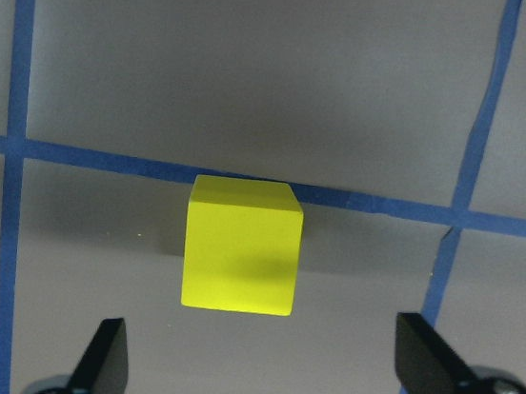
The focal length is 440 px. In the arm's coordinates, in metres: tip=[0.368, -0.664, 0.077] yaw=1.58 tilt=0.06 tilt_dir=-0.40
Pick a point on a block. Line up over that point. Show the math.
Block: at (242, 246)
Where the gripper would land: (255, 293)
Gap right in the picture ≈ -0.005 m
Gap up in the picture ≈ 0.021 m
Picture right, in the arm's axes = (cos(yaw), sin(yaw)) = (cos(1.58), sin(1.58)) = (-0.009, 1.000)
Picture up, in the arm's axes = (-sin(yaw), cos(yaw)) = (-1.000, -0.009)
Move = gap right × picture right + gap up × picture up = -0.005 × (-0.009, 1.000) + 0.021 × (-1.000, -0.009) = (-0.021, -0.005) m
New position = tip + move = (0.368, -0.664) + (-0.021, -0.005) = (0.347, -0.669) m
Length of the move = √((-0.021)² + (-0.005)²) = 0.022 m
Lined up to begin with (within 0.02 m)? 0.022 ≥ 0.02, so no
